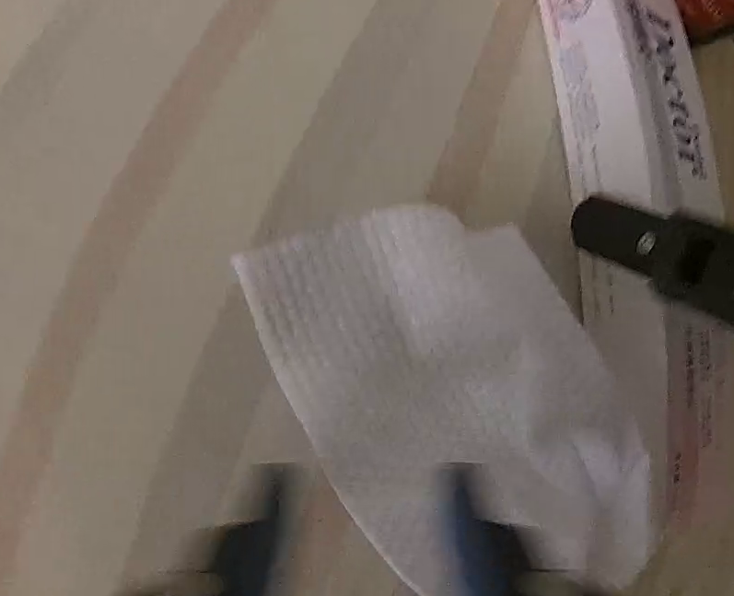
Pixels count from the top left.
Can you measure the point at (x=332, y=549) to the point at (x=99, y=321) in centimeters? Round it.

9

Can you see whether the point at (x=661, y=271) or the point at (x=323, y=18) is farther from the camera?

point at (x=323, y=18)

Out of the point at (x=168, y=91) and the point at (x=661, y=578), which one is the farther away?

point at (x=661, y=578)

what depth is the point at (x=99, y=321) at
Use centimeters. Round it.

14

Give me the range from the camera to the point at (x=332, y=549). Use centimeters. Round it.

16

